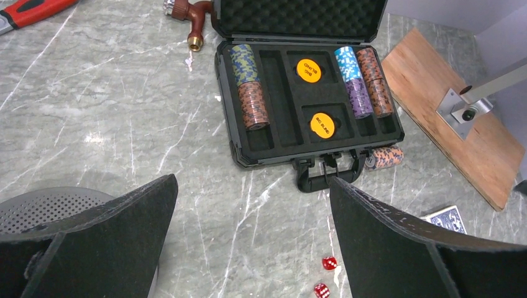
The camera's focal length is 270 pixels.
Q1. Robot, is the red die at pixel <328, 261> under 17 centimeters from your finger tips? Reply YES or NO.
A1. NO.

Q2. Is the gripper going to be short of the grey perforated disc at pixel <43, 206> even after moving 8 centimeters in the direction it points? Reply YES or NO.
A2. NO.

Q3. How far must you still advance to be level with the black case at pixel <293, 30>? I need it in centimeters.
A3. Approx. 40.0 centimeters.

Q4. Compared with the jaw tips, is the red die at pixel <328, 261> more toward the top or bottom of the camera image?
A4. Bottom.

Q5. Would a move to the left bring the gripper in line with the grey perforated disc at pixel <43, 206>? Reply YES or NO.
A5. YES.

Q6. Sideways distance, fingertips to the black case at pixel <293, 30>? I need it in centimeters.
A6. Right: 5.9 centimeters.

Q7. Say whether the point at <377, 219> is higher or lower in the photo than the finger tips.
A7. Lower.

